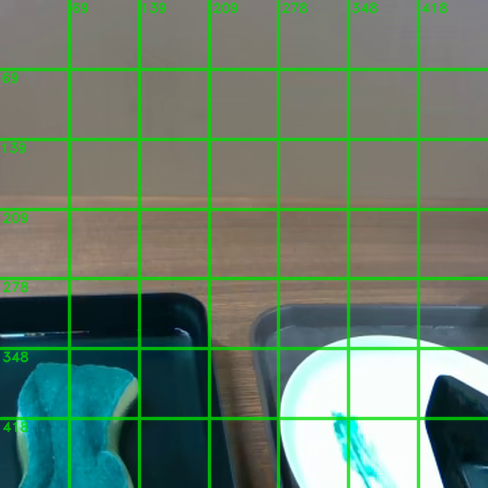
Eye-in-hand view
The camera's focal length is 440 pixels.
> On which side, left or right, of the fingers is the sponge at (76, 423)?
Left.
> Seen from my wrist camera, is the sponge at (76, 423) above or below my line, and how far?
0.131 m down.
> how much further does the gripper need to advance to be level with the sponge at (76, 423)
~0.110 m.
